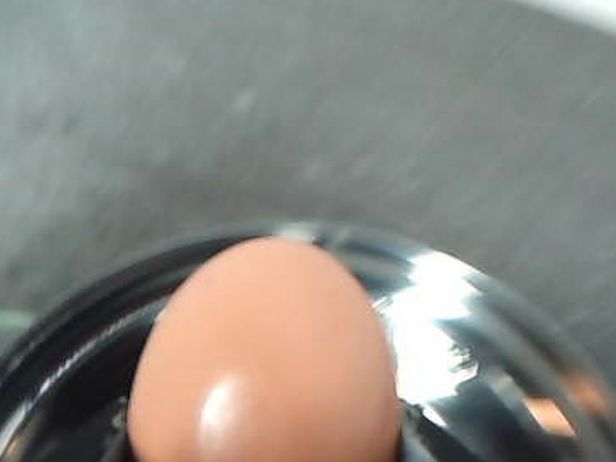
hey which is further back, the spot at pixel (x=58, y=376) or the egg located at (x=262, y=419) The spot at pixel (x=58, y=376)
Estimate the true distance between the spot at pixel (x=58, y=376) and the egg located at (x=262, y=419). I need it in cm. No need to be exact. 20cm
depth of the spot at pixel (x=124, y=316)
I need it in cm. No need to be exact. 28cm
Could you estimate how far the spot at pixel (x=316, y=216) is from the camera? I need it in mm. 456mm
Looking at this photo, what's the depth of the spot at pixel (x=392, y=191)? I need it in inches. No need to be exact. 18in
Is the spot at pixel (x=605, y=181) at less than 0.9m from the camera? Yes
